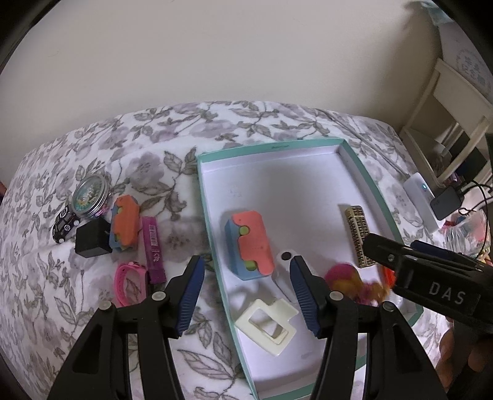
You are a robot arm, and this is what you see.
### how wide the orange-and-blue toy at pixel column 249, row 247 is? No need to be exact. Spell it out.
Forty-two millimetres

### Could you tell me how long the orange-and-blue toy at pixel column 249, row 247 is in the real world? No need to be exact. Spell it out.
Sixty-nine millimetres

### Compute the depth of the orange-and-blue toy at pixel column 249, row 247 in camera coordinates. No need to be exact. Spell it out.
One hundred eighty-three millimetres

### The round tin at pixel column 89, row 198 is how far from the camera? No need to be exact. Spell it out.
One hundred ninety-seven millimetres

